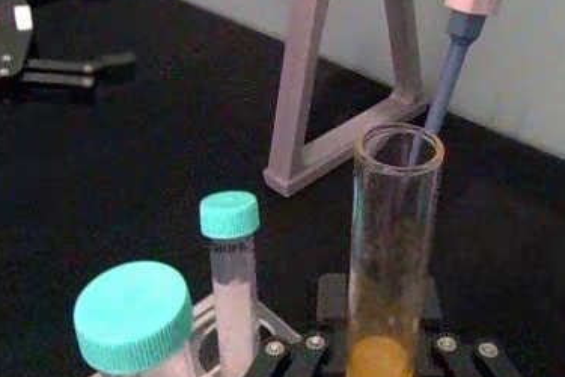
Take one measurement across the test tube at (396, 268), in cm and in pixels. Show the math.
Actual size ~ 1.6 cm
Edges: (349, 267), (426, 270)
Apparent size = sqrt((426 - 349)**2 + (270 - 267)**2) = 77 px
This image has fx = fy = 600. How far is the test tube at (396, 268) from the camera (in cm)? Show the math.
Distance = focal length * actual size / apparent size = 600 * 1.6 / 77 = 12.5 cm
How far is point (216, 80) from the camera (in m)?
0.556
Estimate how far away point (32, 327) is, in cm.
31.4
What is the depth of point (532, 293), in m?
0.341
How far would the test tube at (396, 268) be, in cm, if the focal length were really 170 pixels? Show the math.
Distance = focal length * actual size / apparent size = 170 * 1.6 / 77 = 3.5 cm
